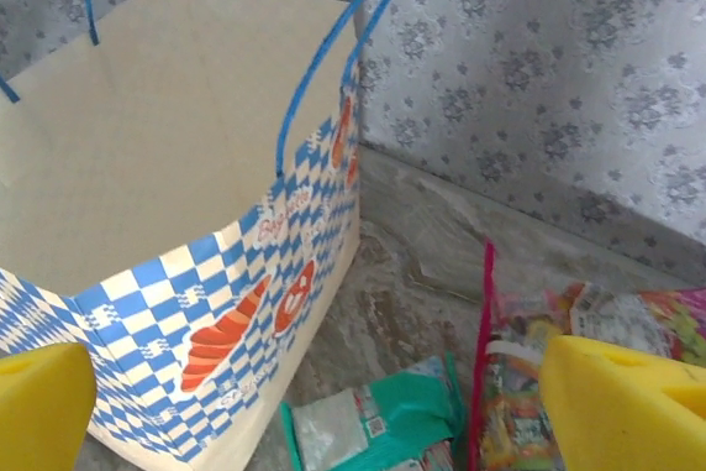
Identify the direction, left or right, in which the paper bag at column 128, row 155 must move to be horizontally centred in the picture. right
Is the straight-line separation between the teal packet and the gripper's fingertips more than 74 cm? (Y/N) N
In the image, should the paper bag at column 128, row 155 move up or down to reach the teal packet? down
